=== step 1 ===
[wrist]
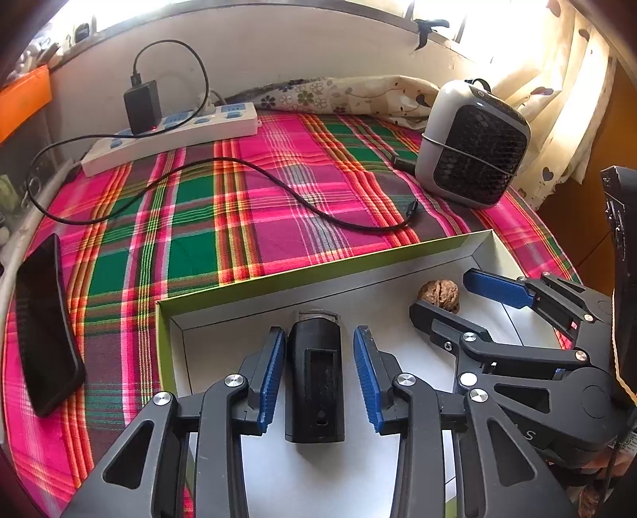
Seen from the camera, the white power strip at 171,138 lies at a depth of 226 millimeters.
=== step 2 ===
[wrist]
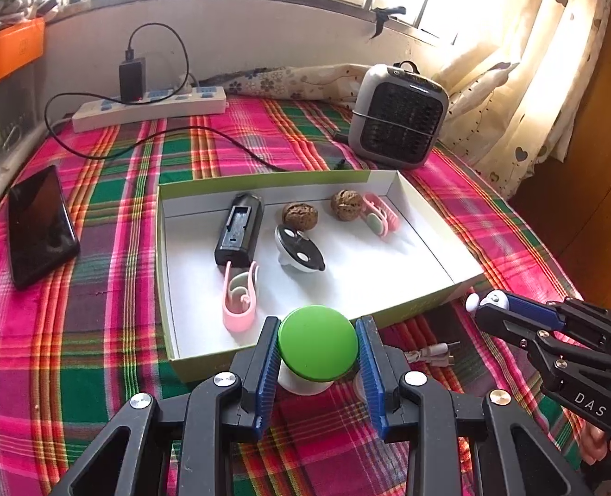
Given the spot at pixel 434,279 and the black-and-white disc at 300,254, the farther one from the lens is the spot at pixel 434,279.
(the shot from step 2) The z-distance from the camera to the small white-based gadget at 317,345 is 103 millimeters.
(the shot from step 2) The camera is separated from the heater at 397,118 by 318 millimeters.
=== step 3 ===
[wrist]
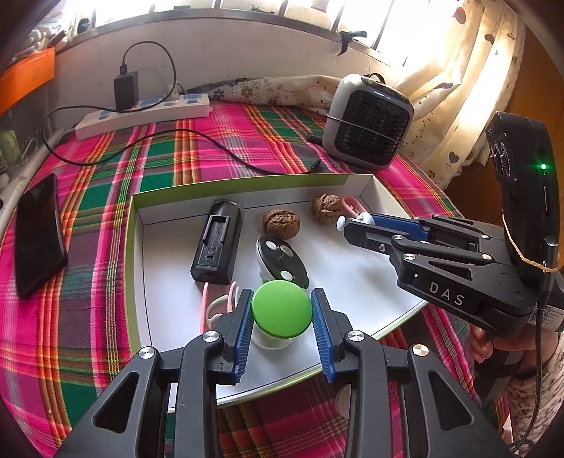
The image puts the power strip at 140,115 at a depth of 253 millimeters.
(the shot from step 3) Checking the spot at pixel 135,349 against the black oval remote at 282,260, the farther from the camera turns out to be the black oval remote at 282,260.
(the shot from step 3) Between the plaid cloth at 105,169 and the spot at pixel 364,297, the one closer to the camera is the spot at pixel 364,297.
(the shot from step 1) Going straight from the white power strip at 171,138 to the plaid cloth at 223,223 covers 170 millimeters.
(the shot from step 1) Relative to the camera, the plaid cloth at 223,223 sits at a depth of 175 millimeters.
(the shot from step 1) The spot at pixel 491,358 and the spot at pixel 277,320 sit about 114 millimeters from each other.
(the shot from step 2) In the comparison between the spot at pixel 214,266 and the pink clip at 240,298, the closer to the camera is the pink clip at 240,298.
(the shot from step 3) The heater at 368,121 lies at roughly 242 millimeters from the camera.
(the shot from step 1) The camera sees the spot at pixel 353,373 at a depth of 125 millimeters.
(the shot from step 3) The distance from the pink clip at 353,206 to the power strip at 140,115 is 347 millimeters.
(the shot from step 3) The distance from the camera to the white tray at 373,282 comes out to 175 millimeters.
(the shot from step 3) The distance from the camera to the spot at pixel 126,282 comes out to 94 millimeters.
